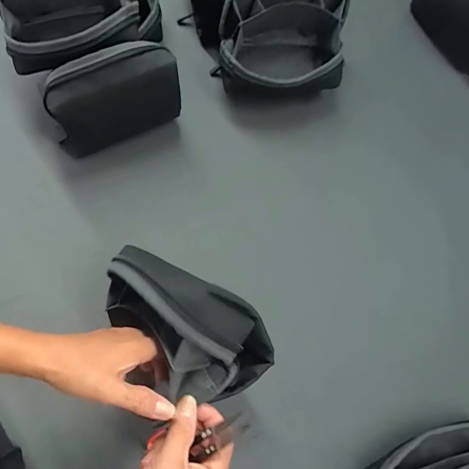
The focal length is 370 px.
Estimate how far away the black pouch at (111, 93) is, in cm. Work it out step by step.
Edge pixels: (47, 113), (176, 61)
Physical size: about 17.4 cm
Size in the image = sqrt((176 - 47)^2 + (113 - 61)^2) = 139 px
Depth = focal length * physical size / size in the image = 370 * 17.4 / 139 = 46.3 cm
